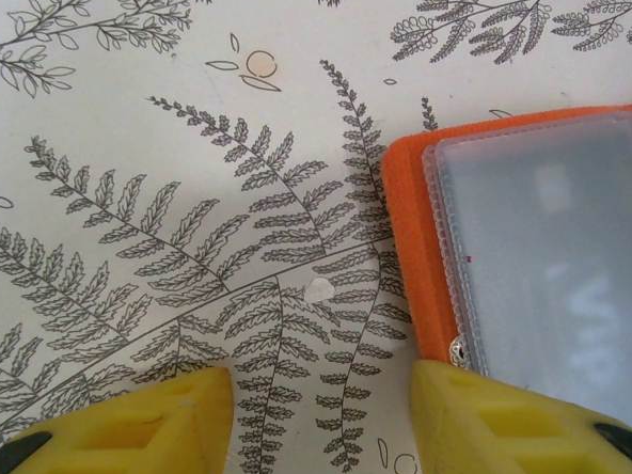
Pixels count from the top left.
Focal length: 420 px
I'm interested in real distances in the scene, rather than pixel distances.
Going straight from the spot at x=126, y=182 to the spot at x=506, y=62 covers 10.5 cm.
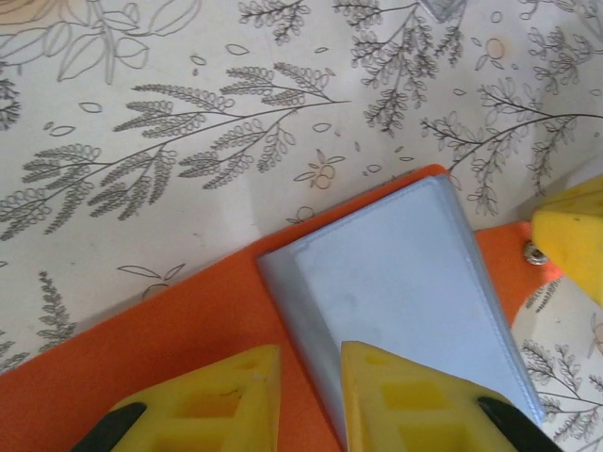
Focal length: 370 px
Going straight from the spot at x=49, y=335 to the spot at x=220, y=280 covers 4.8 cm.
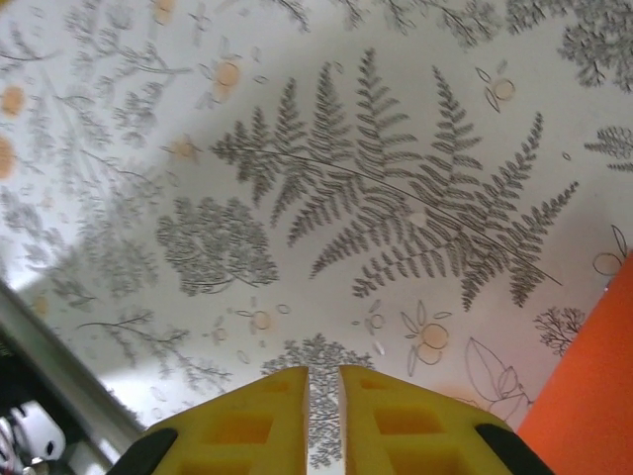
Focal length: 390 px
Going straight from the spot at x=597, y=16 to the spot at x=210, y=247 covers 18.6 cm.
